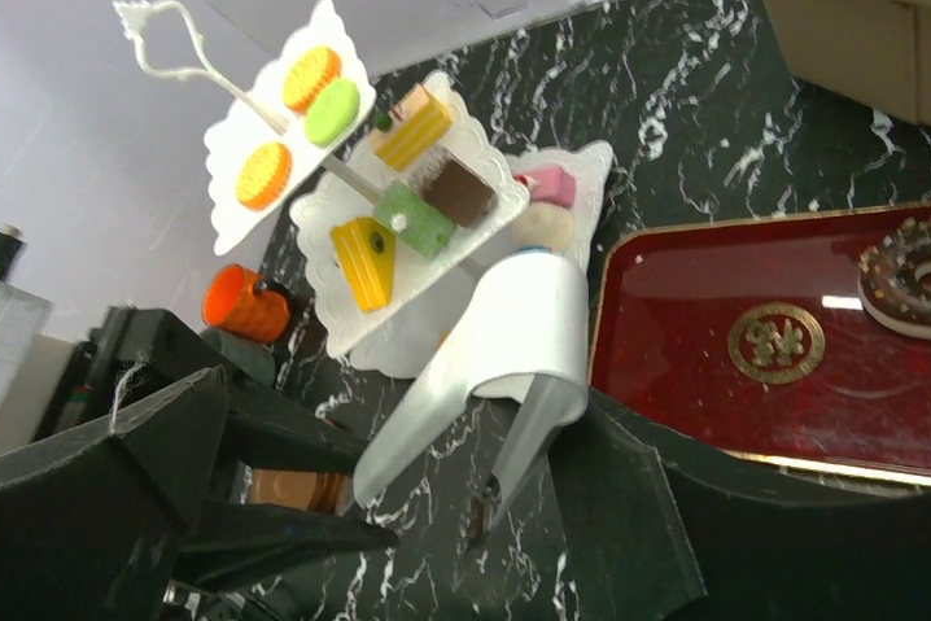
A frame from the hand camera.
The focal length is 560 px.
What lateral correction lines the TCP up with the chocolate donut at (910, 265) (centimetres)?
29.8 cm right
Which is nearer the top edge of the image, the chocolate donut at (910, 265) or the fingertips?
the chocolate donut at (910, 265)
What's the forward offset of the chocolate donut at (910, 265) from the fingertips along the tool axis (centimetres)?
14.1 cm
